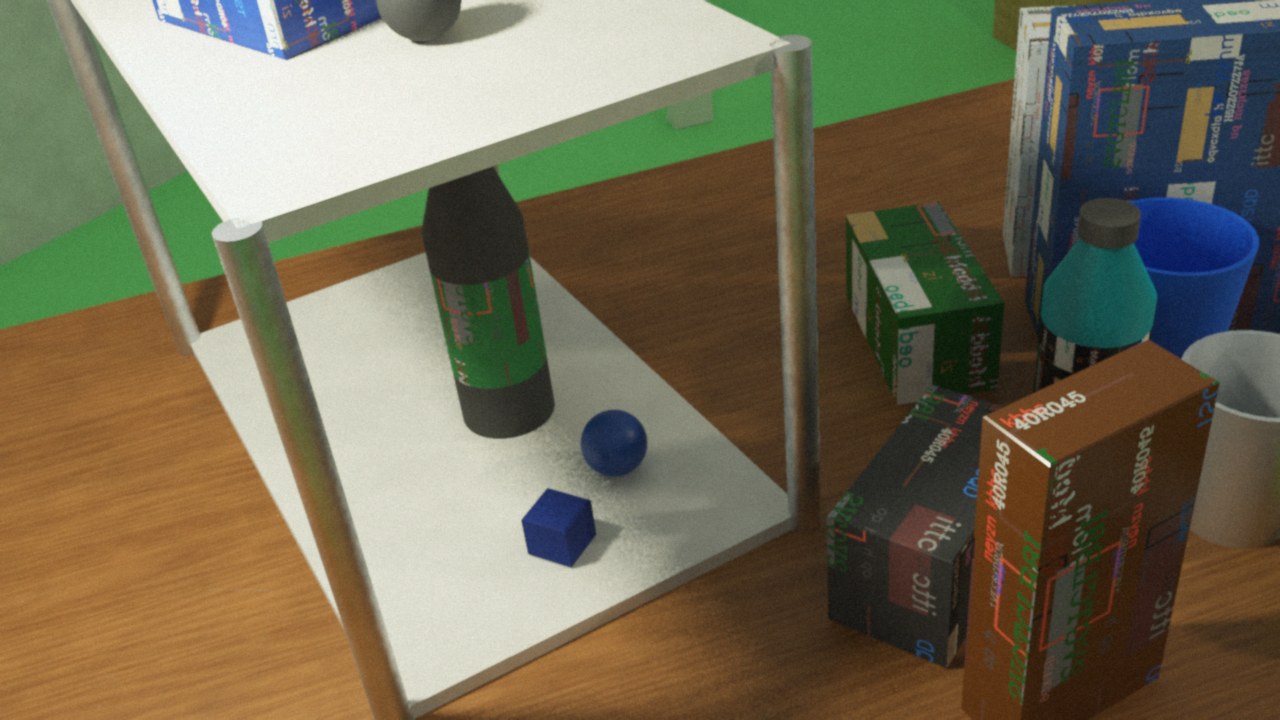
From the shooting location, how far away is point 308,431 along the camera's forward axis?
527 mm

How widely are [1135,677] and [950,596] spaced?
9.6 cm

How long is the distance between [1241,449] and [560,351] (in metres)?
0.430

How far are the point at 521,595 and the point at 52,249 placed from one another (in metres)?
2.246

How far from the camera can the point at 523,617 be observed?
68.6cm

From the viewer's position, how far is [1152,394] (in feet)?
1.700

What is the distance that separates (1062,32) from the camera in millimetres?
748

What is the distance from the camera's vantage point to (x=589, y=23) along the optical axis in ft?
2.010

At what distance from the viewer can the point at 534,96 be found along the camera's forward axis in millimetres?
550

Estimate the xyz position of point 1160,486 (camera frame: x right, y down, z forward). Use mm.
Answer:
(217, 53, 538)

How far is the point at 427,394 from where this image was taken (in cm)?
85.7

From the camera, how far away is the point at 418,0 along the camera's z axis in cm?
58.7

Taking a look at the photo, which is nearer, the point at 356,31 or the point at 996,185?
the point at 356,31

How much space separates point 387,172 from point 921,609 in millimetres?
331

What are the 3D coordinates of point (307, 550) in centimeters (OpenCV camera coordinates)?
(-19.2, 11.0, 74.5)

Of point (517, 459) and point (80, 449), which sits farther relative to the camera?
point (80, 449)

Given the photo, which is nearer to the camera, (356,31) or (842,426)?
(356,31)
